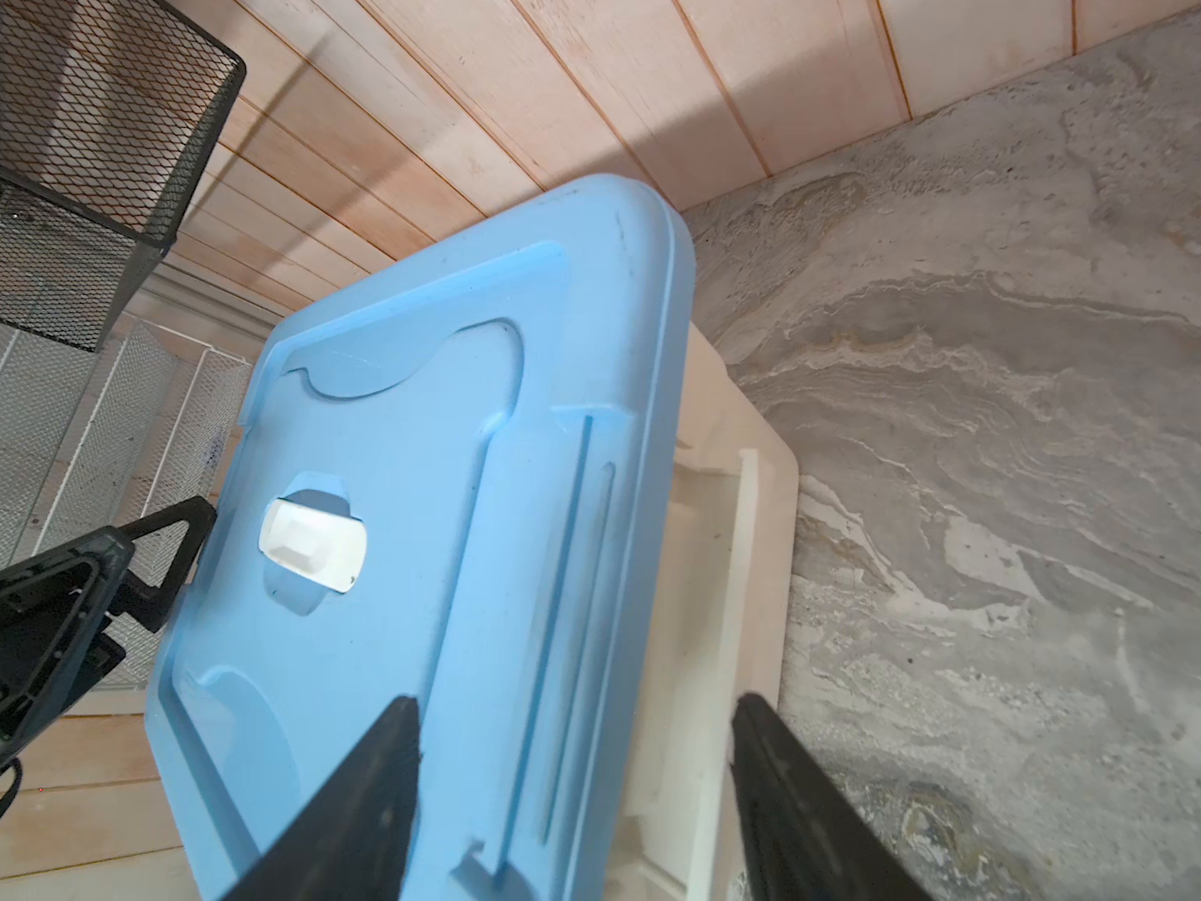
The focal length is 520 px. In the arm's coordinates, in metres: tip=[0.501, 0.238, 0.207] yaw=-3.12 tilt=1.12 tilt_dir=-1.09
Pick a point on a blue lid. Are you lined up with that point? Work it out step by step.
Blue lid: pixel (463, 398)
Where the gripper would land, going straight down: (607, 721)
Gap right in the image ≈ -0.048 m
Gap up in the image ≈ 0.084 m
Image right, in the arm's axes = (cos(yaw), sin(yaw)) = (cos(-3.12), sin(-3.12)) = (-1.000, -0.022)
Image up, in the arm's axes = (-sin(yaw), cos(yaw)) = (0.022, -1.000)
Move = gap right × image right + gap up × image up = -0.048 × (-1.000, -0.022) + 0.084 × (0.022, -1.000) = (0.050, -0.083) m
Target = tip + move = (0.501, 0.238) + (0.050, -0.083) = (0.551, 0.155) m
Length of the move = √(0.050² + (-0.083)²) = 0.097 m
Lined up (within 0.02 m)? 0.097 ≥ 0.02, so no
